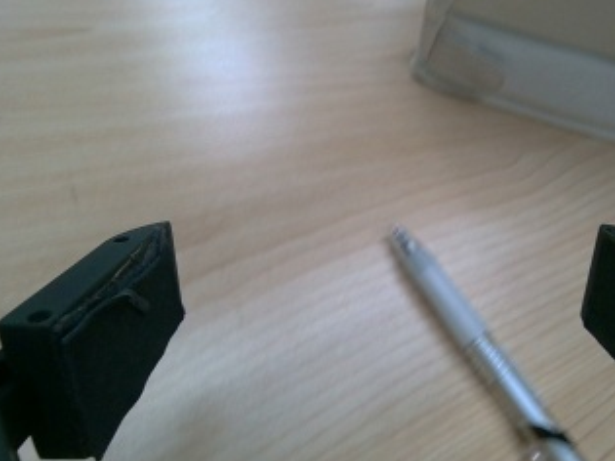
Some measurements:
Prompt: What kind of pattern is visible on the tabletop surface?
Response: Light wood grain

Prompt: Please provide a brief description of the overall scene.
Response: A silver pen lies on a light wooden surface between the black fingers of a gripper. Part of a pale, box-like object is visible in the upper right corner.

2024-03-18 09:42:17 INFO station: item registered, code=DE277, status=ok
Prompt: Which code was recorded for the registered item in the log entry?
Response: DE277

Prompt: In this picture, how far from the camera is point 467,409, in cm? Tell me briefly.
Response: I'd estimate 13.7 centimetres.

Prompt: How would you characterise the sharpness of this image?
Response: Somewhat blurry

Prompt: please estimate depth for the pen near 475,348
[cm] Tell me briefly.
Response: About 14.2 centimetres.

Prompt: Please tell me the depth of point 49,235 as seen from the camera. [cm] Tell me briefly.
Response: 15.5 centimetres.

